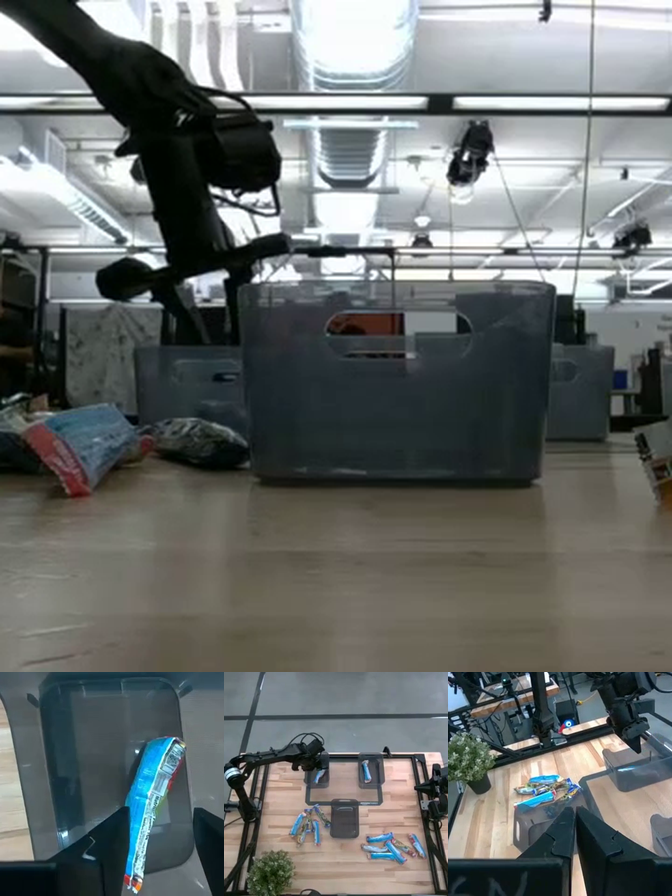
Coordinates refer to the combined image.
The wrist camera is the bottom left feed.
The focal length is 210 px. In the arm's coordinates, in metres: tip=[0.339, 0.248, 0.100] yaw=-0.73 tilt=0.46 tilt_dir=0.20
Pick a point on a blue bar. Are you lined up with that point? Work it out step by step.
Blue bar: at (150, 801)
Where the gripper would land: (135, 805)
Error right in the picture ≈ 0.012 m
Error up in the picture ≈ 0.003 m
Picture right, in the arm's axes = (cos(yaw), sin(yaw)) = (cos(-0.73), sin(-0.73)) = (0.745, -0.667)
Picture up, in the arm's axes = (-sin(yaw), cos(yaw)) = (0.667, 0.745)
Move = error right × picture right + error up × picture up = 0.012 × (0.745, -0.667) + 0.003 × (0.667, 0.745) = (0.011, -0.006) m
Goal = tip + move = (0.339, 0.248) + (0.011, -0.006) = (0.350, 0.242) m
Distance to move = √(0.011² + (-0.006)²) = 0.013 m
Lined up (within 0.02 m)? 0.013 < 0.02, so yes
